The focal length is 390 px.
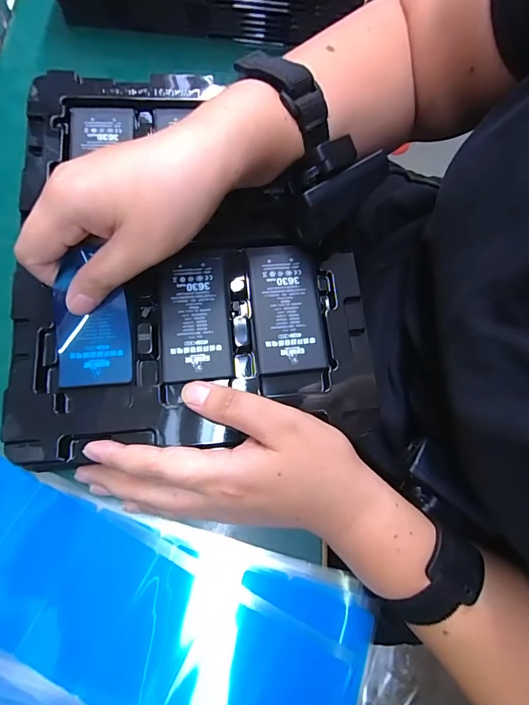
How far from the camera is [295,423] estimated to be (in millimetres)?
206

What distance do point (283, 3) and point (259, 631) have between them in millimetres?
488

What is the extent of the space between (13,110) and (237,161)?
26.6 cm

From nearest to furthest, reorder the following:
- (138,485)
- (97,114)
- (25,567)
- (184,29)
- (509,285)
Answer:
(509,285) < (138,485) < (25,567) < (97,114) < (184,29)

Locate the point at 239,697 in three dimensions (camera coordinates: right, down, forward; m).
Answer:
(-0.015, 0.198, 0.223)

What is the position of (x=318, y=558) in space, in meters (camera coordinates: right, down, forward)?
(0.034, 0.130, 0.245)

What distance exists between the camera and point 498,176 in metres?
0.189

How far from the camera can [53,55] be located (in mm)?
361

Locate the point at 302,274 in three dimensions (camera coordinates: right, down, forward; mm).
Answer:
(25, -52, 259)

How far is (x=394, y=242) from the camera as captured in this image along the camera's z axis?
1.324 feet

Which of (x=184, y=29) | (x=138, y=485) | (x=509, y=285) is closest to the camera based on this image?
(x=509, y=285)

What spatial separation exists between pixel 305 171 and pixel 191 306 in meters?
0.106

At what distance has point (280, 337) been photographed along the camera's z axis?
24.6 centimetres

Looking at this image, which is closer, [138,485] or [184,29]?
[138,485]

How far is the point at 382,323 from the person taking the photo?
0.353 meters

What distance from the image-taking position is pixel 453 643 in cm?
21.3

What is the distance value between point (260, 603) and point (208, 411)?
4.86 inches

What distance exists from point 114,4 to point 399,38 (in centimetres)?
27.3

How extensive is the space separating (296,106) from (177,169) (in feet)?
0.272

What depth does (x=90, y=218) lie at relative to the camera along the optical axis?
0.188 m

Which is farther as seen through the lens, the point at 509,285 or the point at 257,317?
the point at 257,317

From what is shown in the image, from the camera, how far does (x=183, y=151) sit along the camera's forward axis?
0.192 metres
